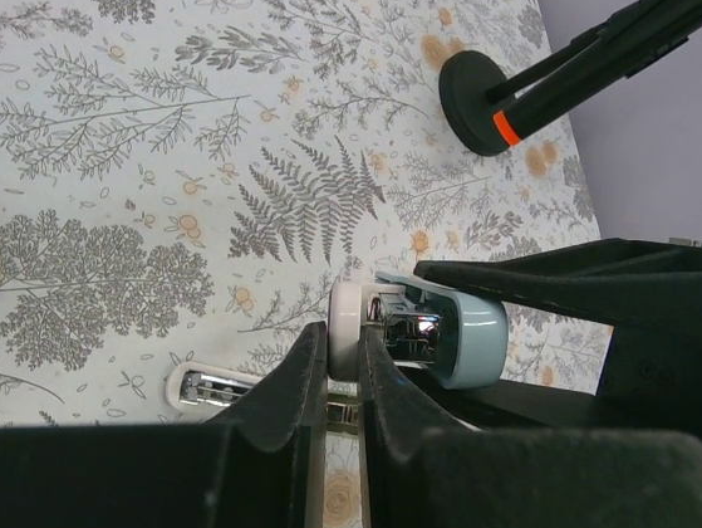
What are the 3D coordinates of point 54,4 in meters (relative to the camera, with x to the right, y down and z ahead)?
(-0.180, -0.158, 0.300)

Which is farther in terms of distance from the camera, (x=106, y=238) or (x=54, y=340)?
(x=106, y=238)

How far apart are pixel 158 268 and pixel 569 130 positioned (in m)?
0.568

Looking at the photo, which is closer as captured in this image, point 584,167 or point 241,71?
point 241,71

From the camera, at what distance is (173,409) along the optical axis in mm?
296

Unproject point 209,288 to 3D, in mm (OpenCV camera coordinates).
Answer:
(-94, 16, 324)

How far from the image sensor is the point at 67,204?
283mm

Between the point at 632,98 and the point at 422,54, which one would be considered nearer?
the point at 422,54

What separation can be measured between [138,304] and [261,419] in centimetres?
24.5

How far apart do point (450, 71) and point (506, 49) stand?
140 mm

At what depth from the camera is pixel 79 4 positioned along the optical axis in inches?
12.17

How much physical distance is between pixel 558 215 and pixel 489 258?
15.5 centimetres

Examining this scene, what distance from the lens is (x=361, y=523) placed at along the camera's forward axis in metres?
0.358

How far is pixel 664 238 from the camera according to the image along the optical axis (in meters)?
0.638

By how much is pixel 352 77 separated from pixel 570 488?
444 millimetres

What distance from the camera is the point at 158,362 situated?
0.972 feet

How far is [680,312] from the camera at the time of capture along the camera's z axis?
11.5cm

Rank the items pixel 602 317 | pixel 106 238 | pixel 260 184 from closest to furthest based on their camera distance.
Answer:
pixel 602 317, pixel 106 238, pixel 260 184

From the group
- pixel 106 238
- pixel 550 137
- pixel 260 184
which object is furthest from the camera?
pixel 550 137

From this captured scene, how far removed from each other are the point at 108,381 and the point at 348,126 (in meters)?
0.272

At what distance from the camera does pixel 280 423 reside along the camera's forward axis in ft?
0.250

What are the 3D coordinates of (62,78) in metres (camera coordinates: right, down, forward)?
(-0.173, -0.111, 0.294)

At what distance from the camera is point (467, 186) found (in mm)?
506
